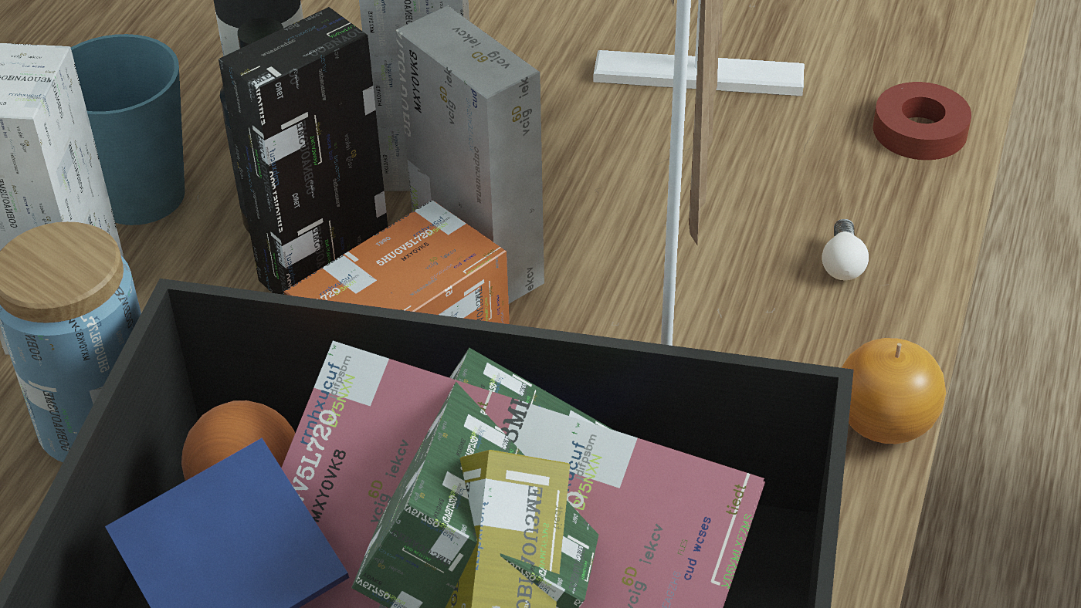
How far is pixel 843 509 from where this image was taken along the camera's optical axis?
3.310 feet

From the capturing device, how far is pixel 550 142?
126.2cm

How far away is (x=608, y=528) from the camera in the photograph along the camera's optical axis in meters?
0.863

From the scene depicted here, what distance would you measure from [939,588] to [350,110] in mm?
939

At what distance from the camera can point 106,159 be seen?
1.150 metres

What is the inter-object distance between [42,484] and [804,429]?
0.460 m

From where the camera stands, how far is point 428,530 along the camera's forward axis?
81.0cm

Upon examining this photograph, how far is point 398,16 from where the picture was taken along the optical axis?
111.8 centimetres

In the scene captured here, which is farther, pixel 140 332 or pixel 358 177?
pixel 358 177

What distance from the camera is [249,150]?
1.060 meters

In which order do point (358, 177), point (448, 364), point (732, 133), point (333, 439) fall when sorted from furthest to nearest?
point (732, 133) → point (358, 177) → point (448, 364) → point (333, 439)

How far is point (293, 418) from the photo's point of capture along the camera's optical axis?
104.0 cm

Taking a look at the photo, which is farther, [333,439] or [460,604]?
[333,439]

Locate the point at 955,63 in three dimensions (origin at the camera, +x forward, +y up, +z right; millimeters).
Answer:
(1323, 187, 323)

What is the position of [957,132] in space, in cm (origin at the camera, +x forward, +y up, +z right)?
(123.2, 12.5, 30.3)

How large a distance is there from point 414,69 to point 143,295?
9.89 inches

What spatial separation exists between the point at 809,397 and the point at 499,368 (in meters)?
0.172
